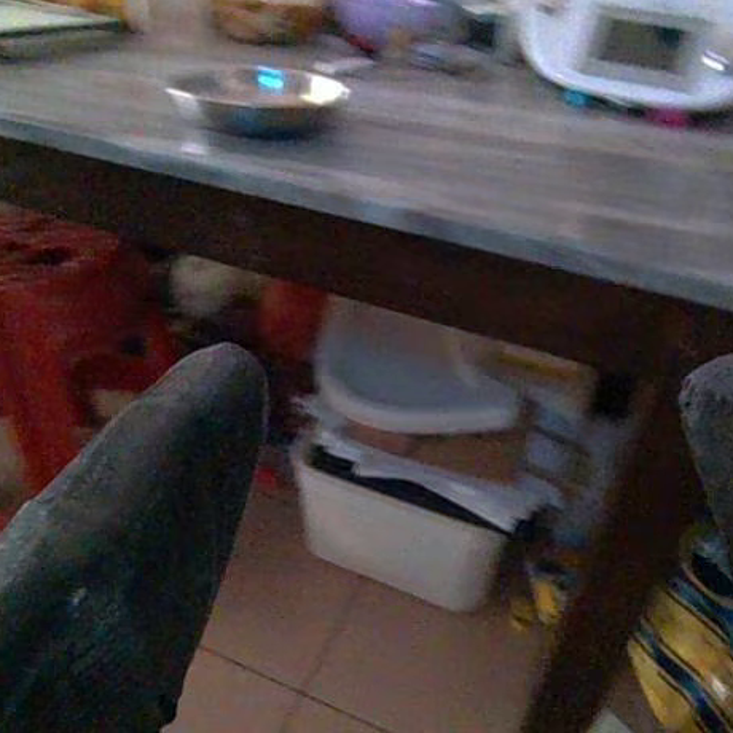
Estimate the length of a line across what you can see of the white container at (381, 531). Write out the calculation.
Real size ≈ 29.7 cm
Endpoints: (300, 493), (490, 582)
Size in the image = sqrt((490 - 300)^2 + (582 - 493)^2) = 210 px
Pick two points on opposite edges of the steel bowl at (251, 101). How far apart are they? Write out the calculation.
Real size ≈ 12.7 cm
Endpoints: (176, 101), (344, 101)
Size in the image = 344 - 176 = 168 px
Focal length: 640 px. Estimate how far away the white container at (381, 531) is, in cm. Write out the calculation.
Depth = focal length * real size / size in the image = 640 * 29.7 / 210 = 90.5 cm
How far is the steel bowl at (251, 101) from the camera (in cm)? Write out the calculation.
Depth = focal length * real size / size in the image = 640 * 12.7 / 168 = 48.4 cm
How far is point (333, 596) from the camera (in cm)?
94.6
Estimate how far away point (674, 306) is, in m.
0.37
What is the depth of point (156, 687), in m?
0.07
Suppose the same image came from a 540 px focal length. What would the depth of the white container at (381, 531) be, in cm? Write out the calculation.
Depth = focal length * real size / size in the image = 540 * 29.7 / 210 = 76.4 cm
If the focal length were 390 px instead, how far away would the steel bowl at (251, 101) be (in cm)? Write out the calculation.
Depth = focal length * real size / size in the image = 390 * 12.7 / 168 = 29.5 cm
